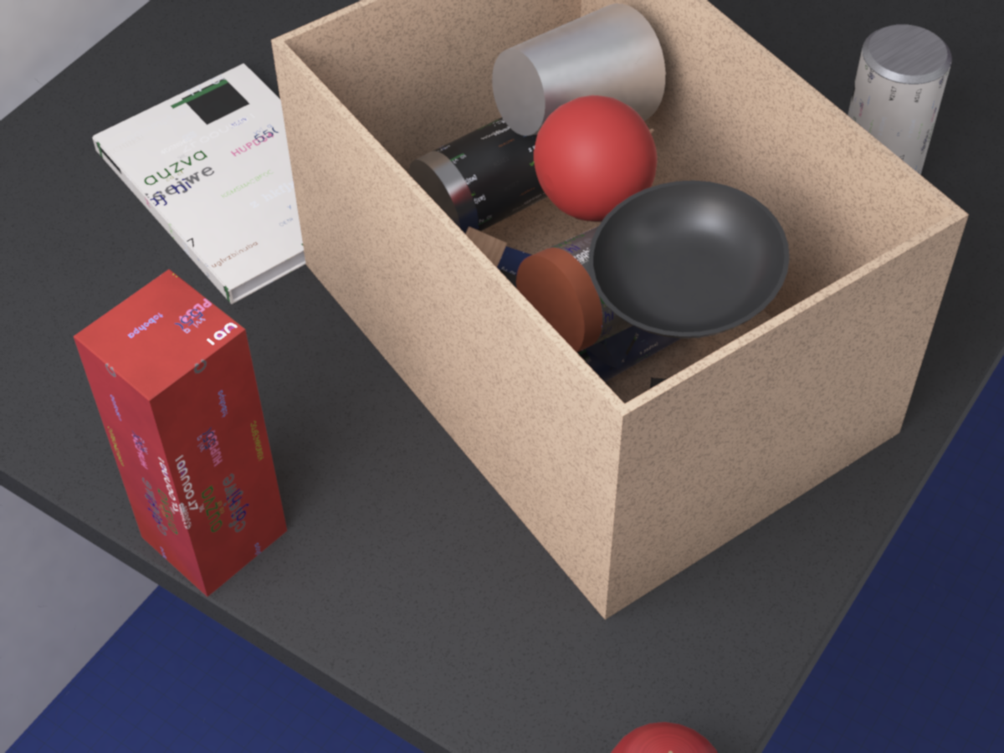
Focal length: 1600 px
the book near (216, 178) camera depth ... 1.3 metres.
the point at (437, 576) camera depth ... 1.1 metres.
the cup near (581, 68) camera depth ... 1.1 metres.
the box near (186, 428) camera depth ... 0.9 metres.
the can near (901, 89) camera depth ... 1.2 metres.
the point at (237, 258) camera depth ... 1.2 metres.
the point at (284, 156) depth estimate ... 1.3 metres.
